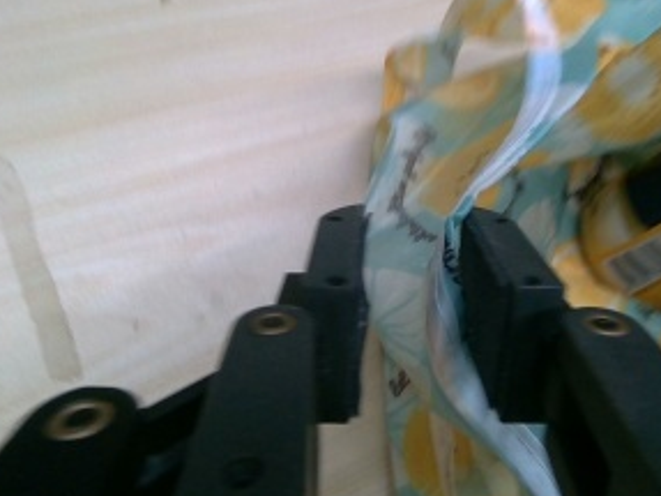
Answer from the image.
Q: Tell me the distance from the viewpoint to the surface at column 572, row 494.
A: Estimated at 68mm.
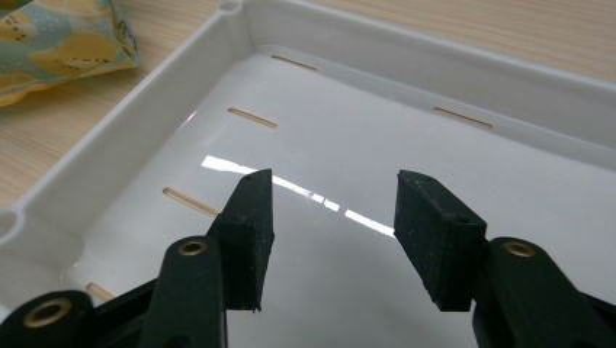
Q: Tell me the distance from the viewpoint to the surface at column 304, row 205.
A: Estimated at 165mm.
